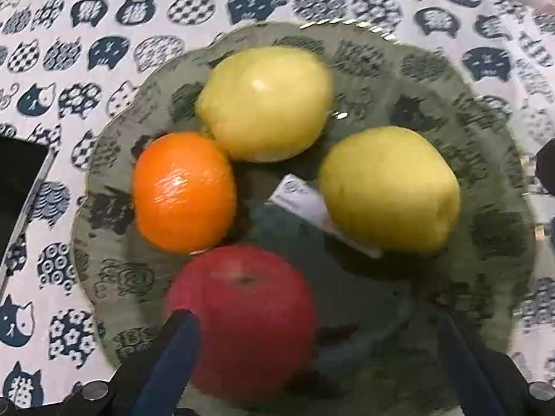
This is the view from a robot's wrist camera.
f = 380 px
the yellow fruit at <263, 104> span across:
7.5 cm
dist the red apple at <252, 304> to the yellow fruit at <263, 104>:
10.3 cm
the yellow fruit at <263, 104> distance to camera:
19.0 cm
